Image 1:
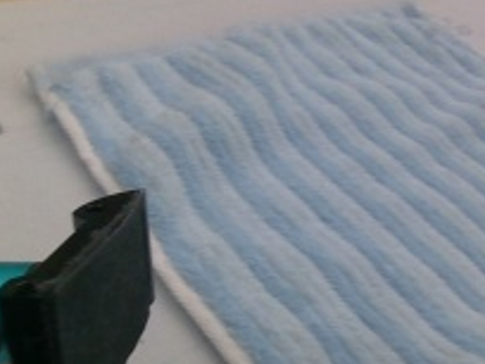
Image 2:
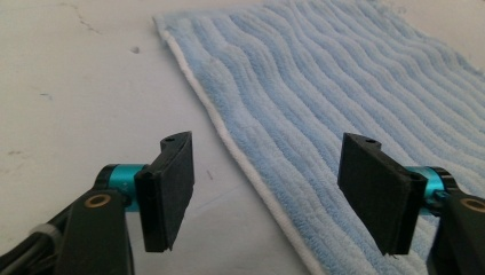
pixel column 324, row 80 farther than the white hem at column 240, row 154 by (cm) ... 5.3
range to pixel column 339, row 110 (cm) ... 17.1
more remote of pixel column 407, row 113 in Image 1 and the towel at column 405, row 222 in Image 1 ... pixel column 407, row 113 in Image 1
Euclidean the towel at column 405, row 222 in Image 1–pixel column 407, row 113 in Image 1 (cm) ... 8.0
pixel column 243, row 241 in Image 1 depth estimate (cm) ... 18.0
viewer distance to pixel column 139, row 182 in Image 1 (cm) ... 19.3
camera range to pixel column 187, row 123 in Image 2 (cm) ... 14.0
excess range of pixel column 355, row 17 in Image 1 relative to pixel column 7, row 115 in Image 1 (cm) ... 12.3
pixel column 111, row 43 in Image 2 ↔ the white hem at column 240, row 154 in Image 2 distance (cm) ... 11.7
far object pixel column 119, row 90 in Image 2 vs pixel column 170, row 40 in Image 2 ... pixel column 170, row 40 in Image 2
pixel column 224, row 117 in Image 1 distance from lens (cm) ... 23.1
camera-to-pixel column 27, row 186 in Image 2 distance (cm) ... 10.5
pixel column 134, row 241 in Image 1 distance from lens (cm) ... 9.2
